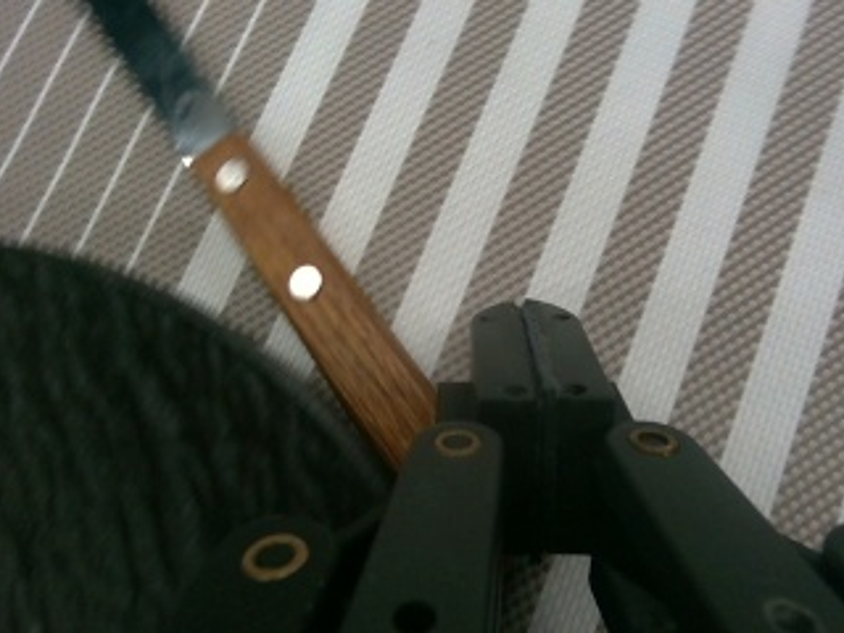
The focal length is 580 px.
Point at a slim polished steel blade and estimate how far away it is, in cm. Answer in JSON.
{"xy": [146, 43], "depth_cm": 12.7}
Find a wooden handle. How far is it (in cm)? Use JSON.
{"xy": [378, 383], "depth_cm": 9.6}
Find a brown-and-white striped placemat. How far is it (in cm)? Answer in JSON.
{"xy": [716, 170], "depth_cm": 11.5}
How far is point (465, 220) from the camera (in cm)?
11.7
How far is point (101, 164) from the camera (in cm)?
12.5
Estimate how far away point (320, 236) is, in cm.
11.0
